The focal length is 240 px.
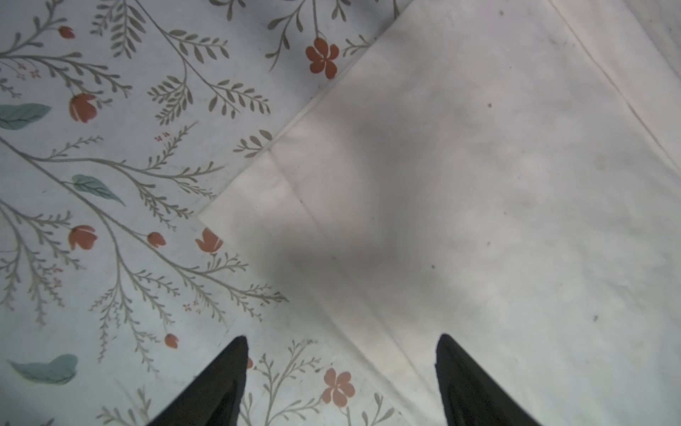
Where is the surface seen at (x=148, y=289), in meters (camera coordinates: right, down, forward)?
(-0.094, 0.035, 0.116)

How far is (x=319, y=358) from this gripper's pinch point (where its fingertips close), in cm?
4.0

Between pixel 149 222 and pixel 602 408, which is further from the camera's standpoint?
pixel 602 408

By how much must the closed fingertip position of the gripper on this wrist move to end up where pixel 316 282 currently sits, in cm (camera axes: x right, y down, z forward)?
(-1.2, -1.7, 3.2)

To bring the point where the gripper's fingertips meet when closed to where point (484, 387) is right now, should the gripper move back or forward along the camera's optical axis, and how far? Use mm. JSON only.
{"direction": "back", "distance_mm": 27}

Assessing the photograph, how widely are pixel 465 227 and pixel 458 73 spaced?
0.08 metres

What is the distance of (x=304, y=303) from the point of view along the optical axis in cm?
12.5

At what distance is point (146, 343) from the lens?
11.7 cm

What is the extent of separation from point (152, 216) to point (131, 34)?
8.2 centimetres

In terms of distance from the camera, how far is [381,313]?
130 millimetres

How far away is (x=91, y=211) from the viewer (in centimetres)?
11.3

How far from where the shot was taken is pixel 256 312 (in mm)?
122

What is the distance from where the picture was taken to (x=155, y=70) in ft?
0.38

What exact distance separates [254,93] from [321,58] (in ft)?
0.13

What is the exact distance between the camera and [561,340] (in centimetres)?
14.1

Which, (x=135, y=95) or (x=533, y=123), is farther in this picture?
(x=533, y=123)

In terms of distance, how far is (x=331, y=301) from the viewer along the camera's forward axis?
12.7 cm

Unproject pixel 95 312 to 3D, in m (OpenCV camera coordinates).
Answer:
(-0.117, 0.044, 0.114)

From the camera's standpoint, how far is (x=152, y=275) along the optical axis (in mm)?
117

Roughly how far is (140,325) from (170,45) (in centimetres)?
12.9

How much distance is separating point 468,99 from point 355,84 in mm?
64

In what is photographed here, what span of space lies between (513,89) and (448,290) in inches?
4.43

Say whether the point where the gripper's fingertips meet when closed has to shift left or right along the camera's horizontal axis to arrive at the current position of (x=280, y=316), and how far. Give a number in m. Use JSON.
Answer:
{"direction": "left", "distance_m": 0.031}

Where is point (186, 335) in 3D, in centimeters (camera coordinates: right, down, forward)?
(-7.7, 5.7, 11.9)
